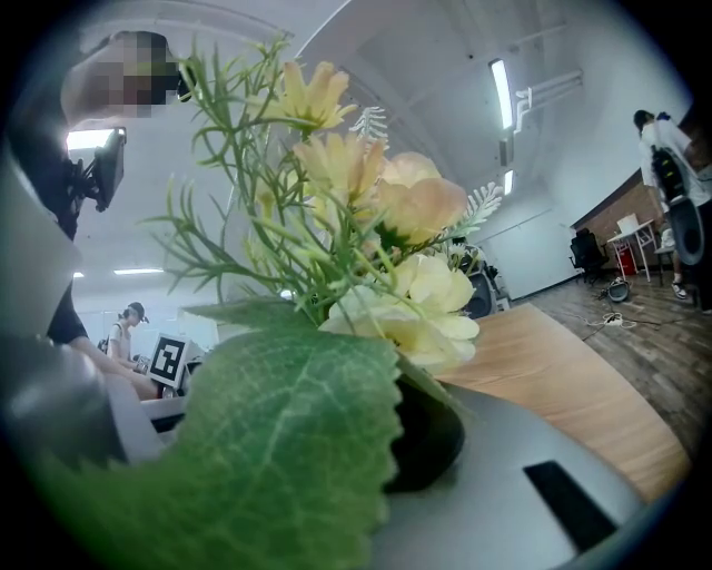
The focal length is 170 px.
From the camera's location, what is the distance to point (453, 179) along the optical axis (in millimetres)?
3405

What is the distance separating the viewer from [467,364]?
1.442ft
